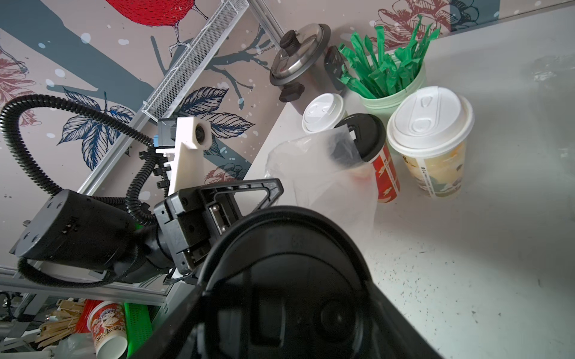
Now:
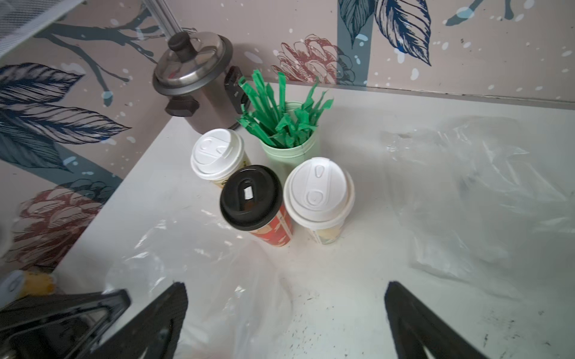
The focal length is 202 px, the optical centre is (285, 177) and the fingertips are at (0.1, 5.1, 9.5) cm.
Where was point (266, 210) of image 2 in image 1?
[370, 146]
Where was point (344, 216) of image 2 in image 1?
[461, 138]
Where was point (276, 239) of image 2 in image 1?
[381, 188]
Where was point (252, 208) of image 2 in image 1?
[356, 145]
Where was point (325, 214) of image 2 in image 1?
[436, 138]
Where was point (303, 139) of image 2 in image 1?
[406, 80]
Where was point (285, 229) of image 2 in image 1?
[390, 178]
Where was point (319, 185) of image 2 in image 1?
[427, 113]
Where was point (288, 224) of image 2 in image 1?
[394, 173]
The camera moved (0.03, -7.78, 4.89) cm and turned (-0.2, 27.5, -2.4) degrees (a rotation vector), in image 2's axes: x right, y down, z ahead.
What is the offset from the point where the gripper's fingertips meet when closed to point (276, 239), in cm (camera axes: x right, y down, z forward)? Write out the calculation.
Match in image 1: (381, 188)
Lens distortion: small, but non-square pixels can throw off triangulation
Depth by eye ≈ 34.6 cm
Right of the camera ≈ -1.5 cm
Down from the camera ≈ 9.9 cm
Offset = (right, down, depth) - fingertips = (-1.5, 9.9, 34.6) - (0.1, 5.1, 9.5) = (-1.6, 4.8, 25.1) cm
Would the fingertips close on that exact spot? no
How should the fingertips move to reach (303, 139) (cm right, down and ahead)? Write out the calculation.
Match in image 1: (406, 80)
Lens distortion: small, but non-square pixels can throw off triangulation
Depth by eye ≈ 30.3 cm
Right of the camera ≈ 2.7 cm
Down from the camera ≈ -5.3 cm
Offset = (right, down, depth) - fingertips = (2.7, -5.3, 30.3) - (0.1, 5.1, 9.5) = (2.6, -10.4, 20.8) cm
Would the fingertips close on that exact spot? no
